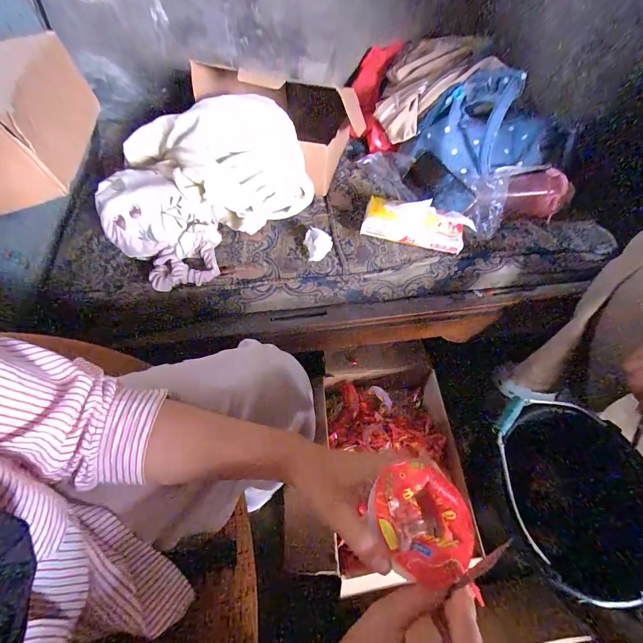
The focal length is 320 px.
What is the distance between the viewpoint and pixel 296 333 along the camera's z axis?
1.865 feet

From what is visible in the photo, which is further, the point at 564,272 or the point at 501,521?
the point at 564,272

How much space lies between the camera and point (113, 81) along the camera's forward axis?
69.1 centimetres

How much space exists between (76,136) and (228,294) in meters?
0.372

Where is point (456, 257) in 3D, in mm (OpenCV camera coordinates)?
(238, -114, 569)

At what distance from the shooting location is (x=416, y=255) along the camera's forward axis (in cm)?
57.6

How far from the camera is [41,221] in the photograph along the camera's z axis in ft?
1.405

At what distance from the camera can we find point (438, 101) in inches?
25.70

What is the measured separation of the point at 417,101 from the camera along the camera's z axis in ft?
2.173

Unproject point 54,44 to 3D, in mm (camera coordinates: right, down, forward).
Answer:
(-387, -402, 468)

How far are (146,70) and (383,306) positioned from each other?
0.673 meters

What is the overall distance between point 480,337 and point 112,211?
0.665m

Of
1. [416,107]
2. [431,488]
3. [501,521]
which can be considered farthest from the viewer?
[416,107]

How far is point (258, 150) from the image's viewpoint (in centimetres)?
52.4

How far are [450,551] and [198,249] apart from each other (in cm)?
50.2

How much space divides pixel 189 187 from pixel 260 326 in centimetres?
23.9

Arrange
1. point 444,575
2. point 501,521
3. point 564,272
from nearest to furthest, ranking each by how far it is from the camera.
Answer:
point 444,575 < point 501,521 < point 564,272

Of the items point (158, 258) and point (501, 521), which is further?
point (501, 521)

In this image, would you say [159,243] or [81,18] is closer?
[159,243]

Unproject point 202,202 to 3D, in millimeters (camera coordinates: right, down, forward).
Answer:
(-176, -177, 478)

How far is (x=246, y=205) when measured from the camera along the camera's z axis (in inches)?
21.28

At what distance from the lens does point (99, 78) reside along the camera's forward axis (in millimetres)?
691

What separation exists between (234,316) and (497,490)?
1.802ft
